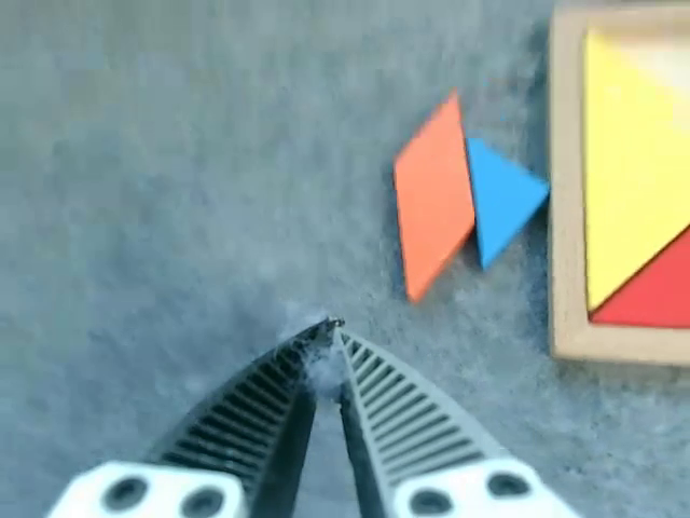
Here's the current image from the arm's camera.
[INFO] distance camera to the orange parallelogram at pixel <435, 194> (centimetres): 17
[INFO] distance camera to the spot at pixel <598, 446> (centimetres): 15
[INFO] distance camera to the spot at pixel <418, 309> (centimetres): 17
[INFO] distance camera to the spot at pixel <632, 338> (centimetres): 15
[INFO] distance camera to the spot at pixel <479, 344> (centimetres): 16
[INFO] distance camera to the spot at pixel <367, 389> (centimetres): 10
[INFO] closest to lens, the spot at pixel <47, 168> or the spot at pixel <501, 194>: spot at pixel <501, 194>
